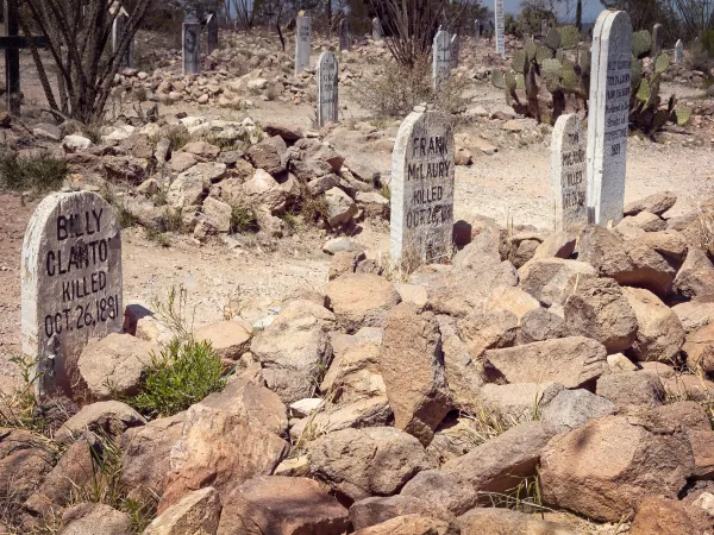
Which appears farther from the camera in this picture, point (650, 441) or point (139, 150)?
point (139, 150)

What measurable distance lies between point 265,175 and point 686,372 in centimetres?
467

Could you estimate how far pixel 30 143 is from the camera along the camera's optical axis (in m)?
9.53

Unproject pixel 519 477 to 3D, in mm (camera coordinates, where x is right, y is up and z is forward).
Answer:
(621, -803, 3471)

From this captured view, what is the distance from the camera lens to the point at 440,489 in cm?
328

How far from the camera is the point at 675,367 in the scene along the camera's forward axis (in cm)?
477

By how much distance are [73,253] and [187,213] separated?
318cm

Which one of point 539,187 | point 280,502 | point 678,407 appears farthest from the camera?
point 539,187

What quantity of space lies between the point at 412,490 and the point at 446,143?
4.47 m

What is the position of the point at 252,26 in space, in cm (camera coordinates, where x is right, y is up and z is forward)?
(-430, 994, 3744)

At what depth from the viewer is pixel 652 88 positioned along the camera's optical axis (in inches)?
580

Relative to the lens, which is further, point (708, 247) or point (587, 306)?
point (708, 247)

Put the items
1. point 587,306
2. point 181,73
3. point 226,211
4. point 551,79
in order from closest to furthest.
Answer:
point 587,306
point 226,211
point 551,79
point 181,73

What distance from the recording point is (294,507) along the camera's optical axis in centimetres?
309

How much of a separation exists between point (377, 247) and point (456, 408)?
4.22 metres

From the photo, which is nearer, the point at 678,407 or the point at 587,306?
the point at 678,407

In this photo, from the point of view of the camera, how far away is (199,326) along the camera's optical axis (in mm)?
5602

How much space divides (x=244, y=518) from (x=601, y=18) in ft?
22.6

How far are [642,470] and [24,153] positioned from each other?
7128mm

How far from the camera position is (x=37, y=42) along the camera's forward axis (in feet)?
43.4

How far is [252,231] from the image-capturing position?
7.96m

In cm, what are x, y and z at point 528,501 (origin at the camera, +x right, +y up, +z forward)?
(65, -89, 345)

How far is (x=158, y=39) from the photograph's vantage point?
1139 inches
